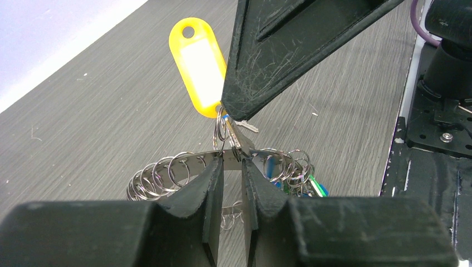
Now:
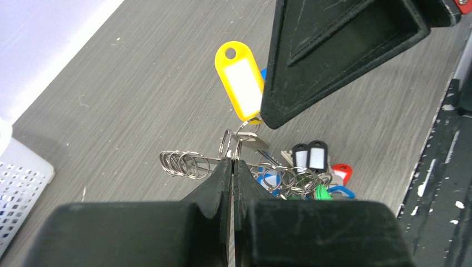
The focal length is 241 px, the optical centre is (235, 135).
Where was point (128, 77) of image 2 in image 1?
[92, 111]
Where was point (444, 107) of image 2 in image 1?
[396, 140]
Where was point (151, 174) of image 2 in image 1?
hidden
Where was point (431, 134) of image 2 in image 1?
[388, 164]
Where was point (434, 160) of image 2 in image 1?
[395, 188]
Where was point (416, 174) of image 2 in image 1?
hidden
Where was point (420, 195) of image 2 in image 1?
hidden
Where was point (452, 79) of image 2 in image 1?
[398, 117]
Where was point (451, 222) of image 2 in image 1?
hidden
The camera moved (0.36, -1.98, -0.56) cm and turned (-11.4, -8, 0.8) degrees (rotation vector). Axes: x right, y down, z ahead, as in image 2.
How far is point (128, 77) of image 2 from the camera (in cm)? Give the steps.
Same point in image 1: (92, 111)
Lens distortion: small
With the camera's turn undone = (92, 111) rotated by (11.4, 8, -0.8) degrees = (129, 66)
Disparity in y = 66 - 77 = -11 px
Pixels from centre = 66 - 135 = -69 px
Depth = (focal length * move down - pixels from centre * move ahead) / disparity = (241 * (-1.98) - (-69) * (-0.56)) / (-11) = (-477.18 - 38.64) / (-11) = -515.82 / (-11) = 46.9 cm
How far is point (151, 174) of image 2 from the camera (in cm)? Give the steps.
Same point in image 1: hidden, so can't triangulate
Depth by eye: about 34.2 cm
